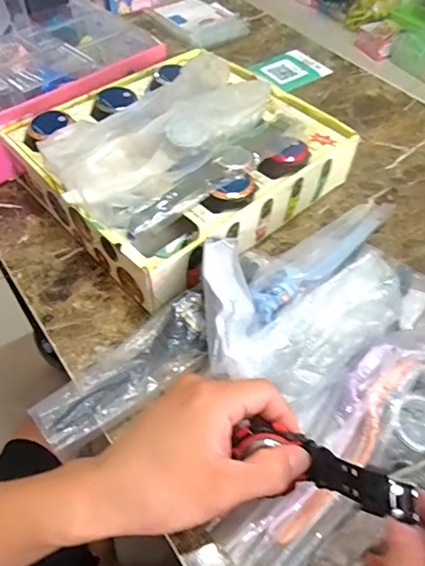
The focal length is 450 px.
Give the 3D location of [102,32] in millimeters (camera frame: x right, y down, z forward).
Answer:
(-138, -314, 570)

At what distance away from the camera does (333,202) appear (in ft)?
1.653

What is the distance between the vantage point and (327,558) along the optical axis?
285 millimetres

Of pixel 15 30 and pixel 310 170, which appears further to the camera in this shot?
pixel 15 30

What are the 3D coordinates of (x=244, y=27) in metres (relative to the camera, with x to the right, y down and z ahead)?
(0.051, -0.409, 0.726)

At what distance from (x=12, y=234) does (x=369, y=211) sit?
1.169 ft

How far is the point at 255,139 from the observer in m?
0.465

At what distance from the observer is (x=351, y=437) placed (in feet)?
1.037

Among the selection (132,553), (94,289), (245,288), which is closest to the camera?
(245,288)

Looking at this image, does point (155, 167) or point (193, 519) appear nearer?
point (193, 519)

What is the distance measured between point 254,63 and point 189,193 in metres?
0.372

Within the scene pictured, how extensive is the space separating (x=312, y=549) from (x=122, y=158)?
35.7 centimetres

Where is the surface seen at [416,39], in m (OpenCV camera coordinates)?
(0.968, -1.156, 2.156)

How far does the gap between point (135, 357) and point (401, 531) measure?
0.728 feet

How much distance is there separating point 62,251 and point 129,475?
256 millimetres

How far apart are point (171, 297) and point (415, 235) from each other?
0.888ft

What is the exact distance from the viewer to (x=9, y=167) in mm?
491

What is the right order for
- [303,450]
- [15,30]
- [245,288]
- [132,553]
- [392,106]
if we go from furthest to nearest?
[132,553], [392,106], [15,30], [245,288], [303,450]

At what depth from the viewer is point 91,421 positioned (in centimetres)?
33.4

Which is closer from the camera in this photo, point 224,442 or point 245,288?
point 224,442

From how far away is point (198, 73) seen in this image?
474 millimetres

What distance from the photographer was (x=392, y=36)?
7.291 feet

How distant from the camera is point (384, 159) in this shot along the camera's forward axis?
0.549 meters
